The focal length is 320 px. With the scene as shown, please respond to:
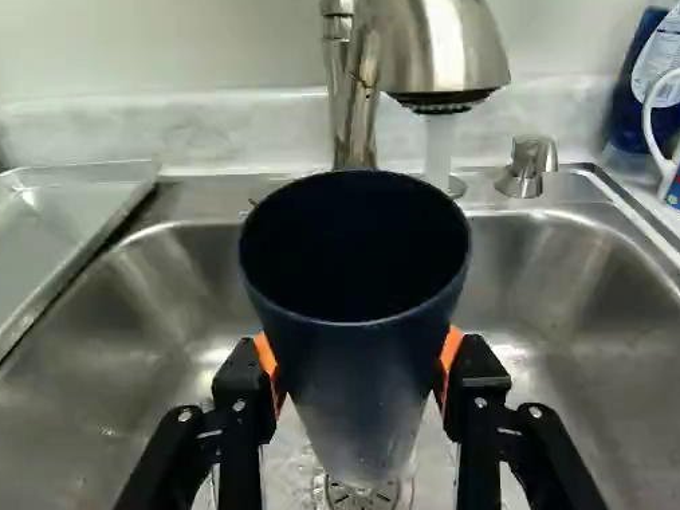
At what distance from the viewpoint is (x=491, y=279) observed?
1.264 ft

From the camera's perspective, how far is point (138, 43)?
399 mm

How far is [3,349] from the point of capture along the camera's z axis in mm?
237

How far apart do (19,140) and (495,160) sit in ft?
2.132

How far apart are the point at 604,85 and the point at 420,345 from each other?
474mm

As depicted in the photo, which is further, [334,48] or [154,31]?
[154,31]

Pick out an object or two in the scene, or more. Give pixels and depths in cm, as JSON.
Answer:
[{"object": "shallow rectangular metal tray", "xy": [30, 254], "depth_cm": 35.2}, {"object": "curved brushed-metal faucet", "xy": [425, 24], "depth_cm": 12.4}, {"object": "stainless-steel sink", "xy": [91, 365], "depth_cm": 30.1}]

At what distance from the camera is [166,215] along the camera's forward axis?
0.386 metres

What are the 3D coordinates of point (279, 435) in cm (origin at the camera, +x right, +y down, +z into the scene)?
(-7.4, 22.3, 38.9)

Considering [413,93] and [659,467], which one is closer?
[413,93]

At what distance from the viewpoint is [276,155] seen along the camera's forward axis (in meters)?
0.447

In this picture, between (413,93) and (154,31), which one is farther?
(154,31)

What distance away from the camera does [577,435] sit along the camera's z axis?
13.00 inches

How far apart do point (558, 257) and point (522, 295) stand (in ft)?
0.217

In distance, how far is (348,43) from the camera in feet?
0.915

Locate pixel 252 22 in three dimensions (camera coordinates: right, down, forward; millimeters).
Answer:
(-99, -267, 380)

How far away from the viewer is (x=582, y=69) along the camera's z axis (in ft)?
1.257

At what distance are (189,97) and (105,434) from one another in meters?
0.393
